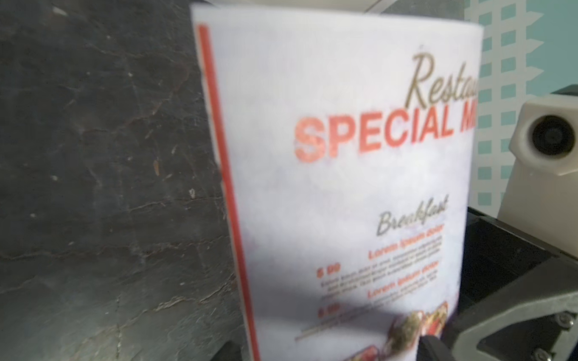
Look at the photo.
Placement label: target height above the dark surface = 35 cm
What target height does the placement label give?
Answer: 35 cm
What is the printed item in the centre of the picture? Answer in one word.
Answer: Menu
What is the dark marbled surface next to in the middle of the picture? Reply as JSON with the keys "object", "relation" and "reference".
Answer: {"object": "dark marbled surface", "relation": "next to", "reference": "menu"}
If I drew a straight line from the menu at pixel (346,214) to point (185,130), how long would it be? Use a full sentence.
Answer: The vector from the menu at pixel (346,214) to point (185,130) has a length of 4.8 in.
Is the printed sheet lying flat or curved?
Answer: The printed sheet is curved.
